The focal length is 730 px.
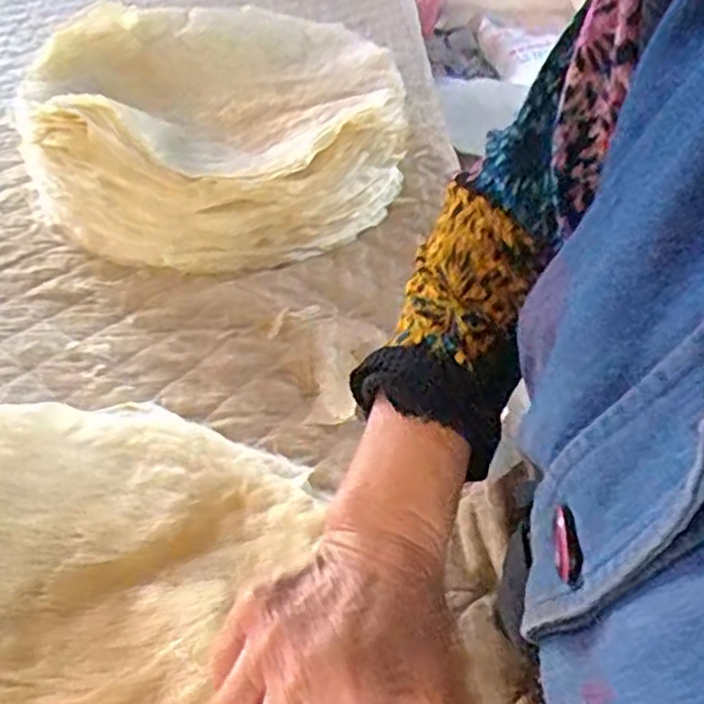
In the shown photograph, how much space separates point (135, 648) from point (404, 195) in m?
0.536

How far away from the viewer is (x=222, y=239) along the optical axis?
637mm

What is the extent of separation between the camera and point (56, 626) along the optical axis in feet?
1.232

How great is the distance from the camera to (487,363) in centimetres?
36.9

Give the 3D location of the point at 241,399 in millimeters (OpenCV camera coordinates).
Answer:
(-82, 35, 540)

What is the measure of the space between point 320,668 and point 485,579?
0.189 meters

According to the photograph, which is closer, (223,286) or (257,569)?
(257,569)

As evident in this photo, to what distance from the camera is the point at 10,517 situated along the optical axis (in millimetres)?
412

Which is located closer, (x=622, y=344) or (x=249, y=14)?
(x=622, y=344)

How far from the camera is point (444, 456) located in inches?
13.57

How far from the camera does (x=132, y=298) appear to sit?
0.620 meters

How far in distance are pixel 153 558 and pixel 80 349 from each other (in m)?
0.221

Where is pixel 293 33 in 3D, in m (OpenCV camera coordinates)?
(-0.067, -0.365, 0.827)

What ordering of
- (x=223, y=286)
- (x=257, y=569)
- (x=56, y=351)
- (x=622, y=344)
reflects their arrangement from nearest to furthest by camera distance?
(x=622, y=344), (x=257, y=569), (x=56, y=351), (x=223, y=286)

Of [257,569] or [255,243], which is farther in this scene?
[255,243]

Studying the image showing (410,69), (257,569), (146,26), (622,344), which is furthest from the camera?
(410,69)

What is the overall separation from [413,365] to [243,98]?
1.627ft

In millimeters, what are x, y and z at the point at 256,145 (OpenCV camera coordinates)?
(-92, -200, 699)

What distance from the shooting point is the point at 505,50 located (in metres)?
2.714

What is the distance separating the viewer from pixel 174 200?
0.607 m

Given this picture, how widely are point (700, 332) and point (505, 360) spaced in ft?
0.593

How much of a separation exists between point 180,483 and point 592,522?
0.917ft

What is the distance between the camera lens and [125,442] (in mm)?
462
